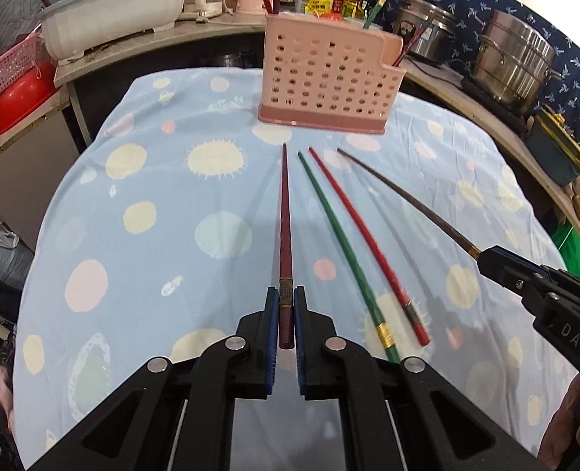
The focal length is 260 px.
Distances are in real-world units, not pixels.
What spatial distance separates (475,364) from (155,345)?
0.868 feet

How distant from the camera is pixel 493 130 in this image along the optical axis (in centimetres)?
45.9

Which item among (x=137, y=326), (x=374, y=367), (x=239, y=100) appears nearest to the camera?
(x=374, y=367)

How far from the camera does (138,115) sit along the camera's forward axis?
280 mm

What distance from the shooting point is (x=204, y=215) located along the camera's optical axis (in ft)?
0.708

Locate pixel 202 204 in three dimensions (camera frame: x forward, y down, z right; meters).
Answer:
(0.222, -0.028, -0.079)

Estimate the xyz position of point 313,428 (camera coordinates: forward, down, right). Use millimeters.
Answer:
(133, 127, 16)

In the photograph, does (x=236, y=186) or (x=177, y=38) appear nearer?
(x=236, y=186)

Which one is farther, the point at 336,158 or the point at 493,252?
the point at 336,158

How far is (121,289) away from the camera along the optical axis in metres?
0.163

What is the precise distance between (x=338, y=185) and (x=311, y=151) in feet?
0.196

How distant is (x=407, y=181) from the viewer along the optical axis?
285mm

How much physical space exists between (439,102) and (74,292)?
0.828 metres

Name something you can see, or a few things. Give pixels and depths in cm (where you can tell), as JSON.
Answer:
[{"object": "green chopstick", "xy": [343, 242], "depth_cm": 21.9}, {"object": "red bowl", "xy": [15, 91]}, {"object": "white basin", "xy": [111, 13]}, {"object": "spotted blue cloth", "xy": [140, 248], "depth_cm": 18.7}, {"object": "pink perforated holder", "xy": [326, 82], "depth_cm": 26.9}, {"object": "dark red chopstick", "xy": [284, 216]}]

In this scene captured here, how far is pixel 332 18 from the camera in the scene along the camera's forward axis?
0.695 m

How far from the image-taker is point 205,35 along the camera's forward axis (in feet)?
1.474

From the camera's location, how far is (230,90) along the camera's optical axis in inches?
13.31

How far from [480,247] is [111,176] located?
1.407 feet
